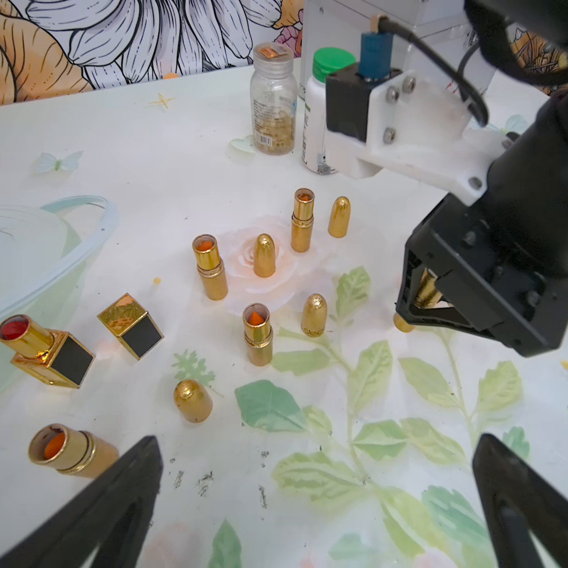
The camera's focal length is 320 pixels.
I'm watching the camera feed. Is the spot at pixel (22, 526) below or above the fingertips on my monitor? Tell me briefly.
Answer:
The spot at pixel (22, 526) appears below the fingertips in the photo.
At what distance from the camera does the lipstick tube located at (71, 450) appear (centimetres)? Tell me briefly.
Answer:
Estimated at 15.6 centimetres.
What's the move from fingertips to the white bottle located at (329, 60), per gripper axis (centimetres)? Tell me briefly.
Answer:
0.8 centimetres to the right, 12.0 centimetres up and 28.3 centimetres forward.
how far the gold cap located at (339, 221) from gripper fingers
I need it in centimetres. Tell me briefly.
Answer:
Something like 23.4 centimetres.
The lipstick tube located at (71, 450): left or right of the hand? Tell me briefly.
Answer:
Left, judging by the image.
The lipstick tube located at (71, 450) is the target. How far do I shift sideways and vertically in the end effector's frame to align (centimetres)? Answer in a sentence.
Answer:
It's 12.3 centimetres to the left and 5.5 centimetres down.
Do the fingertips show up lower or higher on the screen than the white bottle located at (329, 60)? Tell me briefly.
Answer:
The fingertips are lower in the picture.
